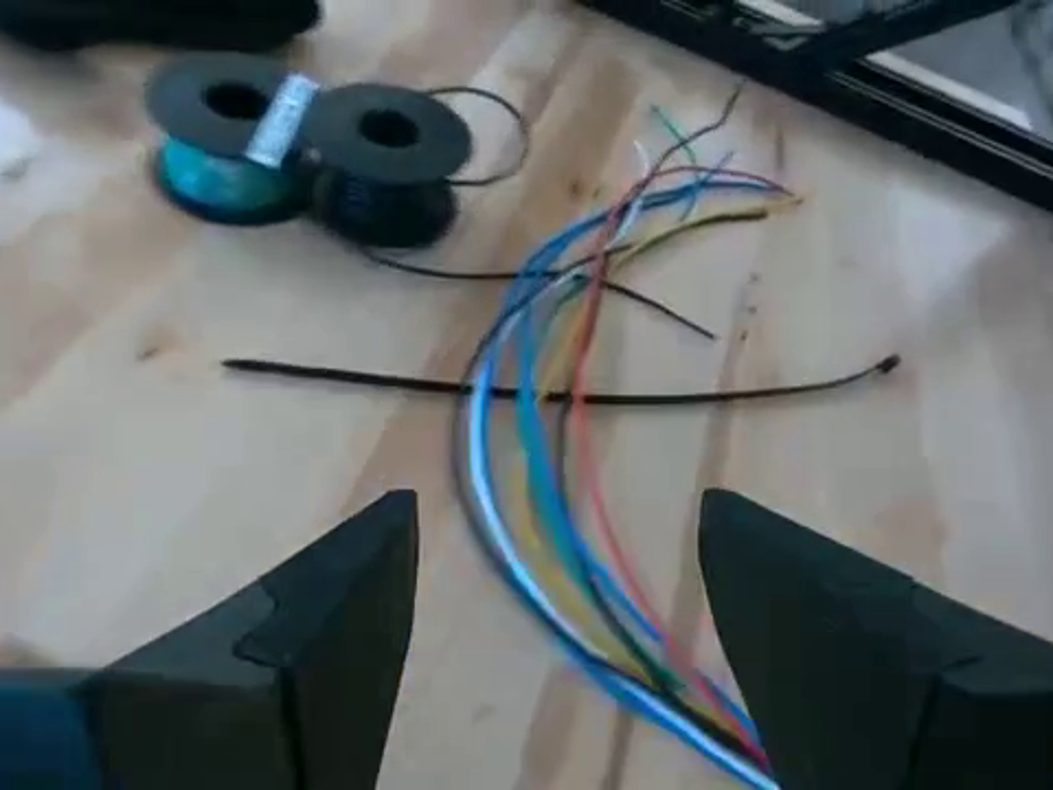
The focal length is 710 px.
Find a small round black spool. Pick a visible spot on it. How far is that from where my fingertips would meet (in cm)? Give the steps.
Where the fingertips would meet: at (556, 526), depth ≈ 11.0 cm
Small round black spool: at (385, 134), depth ≈ 29.3 cm
Forward = object depth − fingertip depth = 29.3 − 11.0 = 18.3 cm
Right of the fingertips ≈ -5.4 cm
Down from the fingertips ≈ -13.0 cm
Distance = √(forward² + right² + down²) = √(18.3² + (-5.4)² + (-13.0)²) = 23.1 cm
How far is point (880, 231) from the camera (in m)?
0.42
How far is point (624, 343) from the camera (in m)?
0.30
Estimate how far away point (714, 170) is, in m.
0.41
